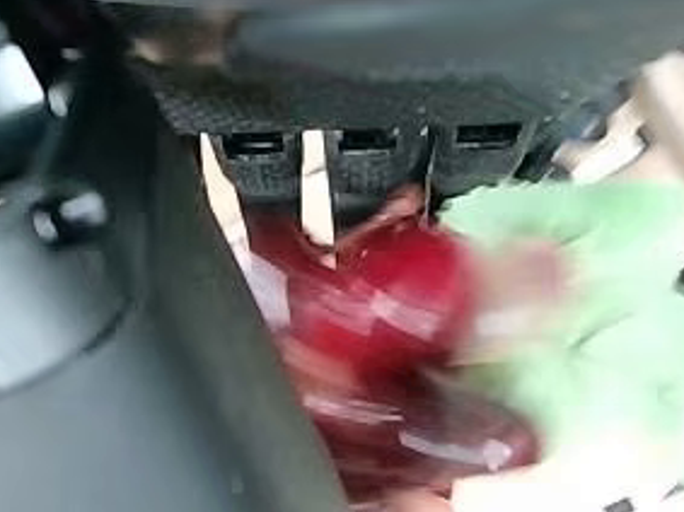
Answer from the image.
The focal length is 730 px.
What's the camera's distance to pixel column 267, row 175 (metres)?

0.130

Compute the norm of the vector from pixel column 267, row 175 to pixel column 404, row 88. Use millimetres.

51

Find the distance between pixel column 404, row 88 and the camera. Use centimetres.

8.3

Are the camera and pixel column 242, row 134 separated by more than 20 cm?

No.

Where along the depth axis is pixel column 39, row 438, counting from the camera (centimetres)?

5.7

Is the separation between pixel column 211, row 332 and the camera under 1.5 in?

No.

